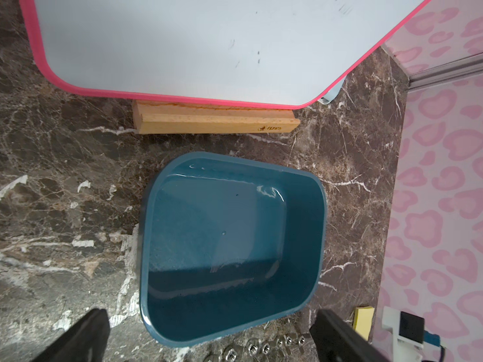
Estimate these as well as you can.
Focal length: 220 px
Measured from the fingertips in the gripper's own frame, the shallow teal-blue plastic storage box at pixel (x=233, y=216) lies 3.1 cm to the right, 6.9 cm down and 19.1 cm forward.
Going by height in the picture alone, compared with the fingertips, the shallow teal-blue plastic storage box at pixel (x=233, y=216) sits higher.
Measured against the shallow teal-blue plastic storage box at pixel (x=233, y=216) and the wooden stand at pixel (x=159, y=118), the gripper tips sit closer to the wooden stand.
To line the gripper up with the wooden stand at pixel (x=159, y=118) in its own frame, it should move 4.1 cm to the left and 6.0 cm up.
